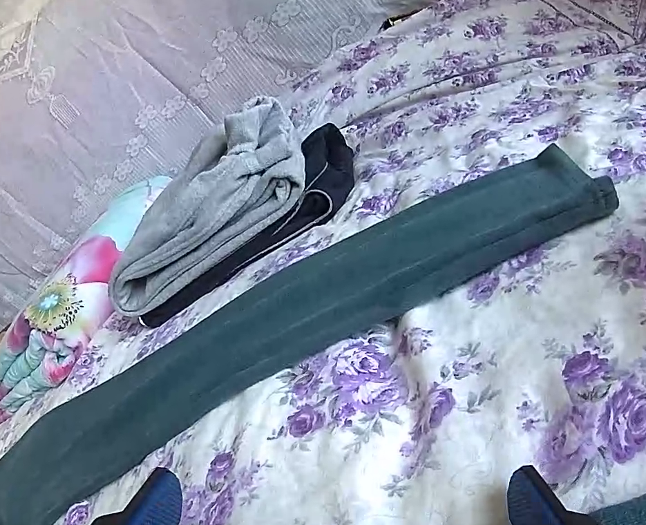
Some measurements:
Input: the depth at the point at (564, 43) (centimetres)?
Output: 41
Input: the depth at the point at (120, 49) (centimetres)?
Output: 66
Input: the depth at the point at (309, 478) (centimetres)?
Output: 14
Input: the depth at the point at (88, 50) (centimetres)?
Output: 66
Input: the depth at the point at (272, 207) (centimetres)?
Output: 38
